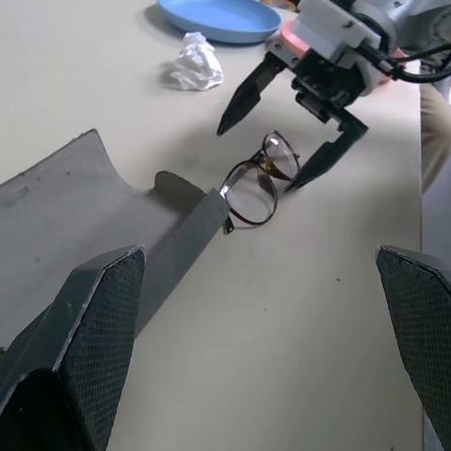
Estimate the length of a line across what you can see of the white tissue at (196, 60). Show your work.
Actual size: about 4.5 cm
Endpoints: (176, 69), (213, 54)
Size in the image = sqrt((213 - 176)^2 + (69 - 54)^2) = 40 px
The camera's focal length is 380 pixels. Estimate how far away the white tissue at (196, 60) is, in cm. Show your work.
Distance from the camera = focal length * actual size / size in the image = 380 * 4.5 / 40 = 42.8 cm
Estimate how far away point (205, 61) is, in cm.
40.7
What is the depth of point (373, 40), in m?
0.25
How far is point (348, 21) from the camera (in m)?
0.24
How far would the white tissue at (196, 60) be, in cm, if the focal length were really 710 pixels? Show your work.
Distance from the camera = focal length * actual size / size in the image = 710 * 4.5 / 40 = 79.9 cm
